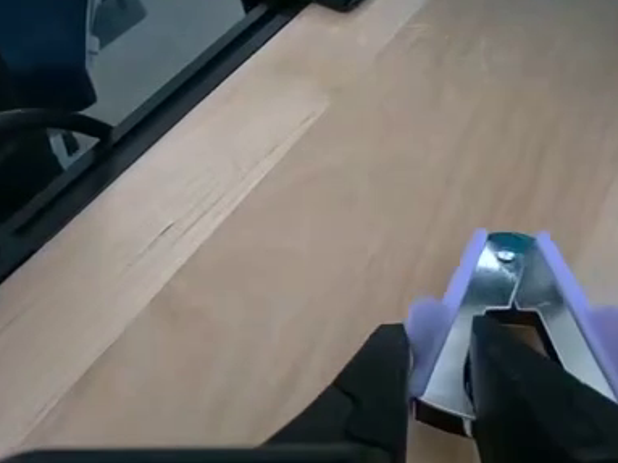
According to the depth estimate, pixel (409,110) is 17.5cm from the camera.
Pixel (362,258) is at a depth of 14.5cm.
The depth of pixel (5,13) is 83.5cm.
